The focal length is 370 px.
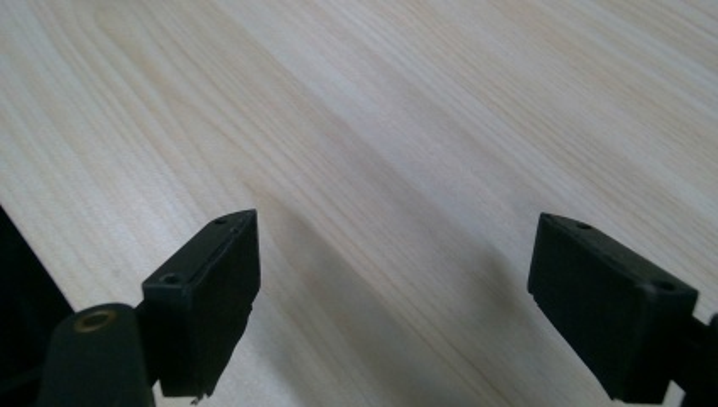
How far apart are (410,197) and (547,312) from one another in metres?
0.053

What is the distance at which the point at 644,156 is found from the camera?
12.1 cm

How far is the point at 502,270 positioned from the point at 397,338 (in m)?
0.039

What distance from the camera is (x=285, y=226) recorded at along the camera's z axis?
4.83 inches

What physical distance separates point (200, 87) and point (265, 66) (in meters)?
0.025

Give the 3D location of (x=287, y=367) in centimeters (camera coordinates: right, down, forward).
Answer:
(-2.2, 5.1, 11.4)

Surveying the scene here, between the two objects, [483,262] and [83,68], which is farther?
[83,68]

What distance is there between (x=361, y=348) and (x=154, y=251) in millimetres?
76

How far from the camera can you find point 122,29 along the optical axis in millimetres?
145

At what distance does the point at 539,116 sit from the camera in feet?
0.418

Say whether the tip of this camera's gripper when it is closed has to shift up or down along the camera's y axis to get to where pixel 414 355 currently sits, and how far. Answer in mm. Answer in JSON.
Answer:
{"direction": "down", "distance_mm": 38}

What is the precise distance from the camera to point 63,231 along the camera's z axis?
5.02 inches

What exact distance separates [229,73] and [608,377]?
14.2 centimetres

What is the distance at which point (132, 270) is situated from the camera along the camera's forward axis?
0.122 metres

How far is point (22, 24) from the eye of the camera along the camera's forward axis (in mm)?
149

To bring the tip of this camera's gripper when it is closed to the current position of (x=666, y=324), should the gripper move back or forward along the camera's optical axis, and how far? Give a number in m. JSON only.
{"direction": "back", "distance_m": 0.050}

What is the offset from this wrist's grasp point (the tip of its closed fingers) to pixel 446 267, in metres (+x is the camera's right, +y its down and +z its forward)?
(0.019, 0.012, 0.006)

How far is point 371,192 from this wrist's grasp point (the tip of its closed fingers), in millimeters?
19

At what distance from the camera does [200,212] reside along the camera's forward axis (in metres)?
0.126

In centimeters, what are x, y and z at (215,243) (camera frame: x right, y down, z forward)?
(-2.9, 0.8, 7.6)

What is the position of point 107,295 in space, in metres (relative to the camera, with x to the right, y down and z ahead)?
(-0.082, 0.030, 0.119)

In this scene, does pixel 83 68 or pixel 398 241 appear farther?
pixel 83 68

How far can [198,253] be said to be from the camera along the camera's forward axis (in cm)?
7.3

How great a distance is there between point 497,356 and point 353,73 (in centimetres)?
10.6

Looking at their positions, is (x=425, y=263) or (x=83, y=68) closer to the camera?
(x=425, y=263)
